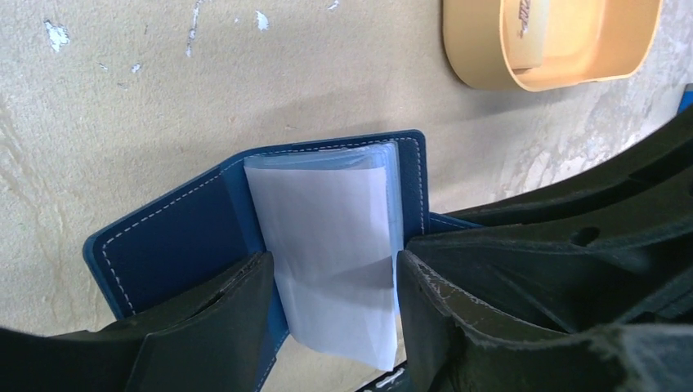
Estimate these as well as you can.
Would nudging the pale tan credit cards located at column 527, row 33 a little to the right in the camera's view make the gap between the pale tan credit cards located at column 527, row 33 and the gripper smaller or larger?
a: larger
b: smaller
a: larger
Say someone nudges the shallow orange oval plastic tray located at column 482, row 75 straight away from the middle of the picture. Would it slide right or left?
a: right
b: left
a: right
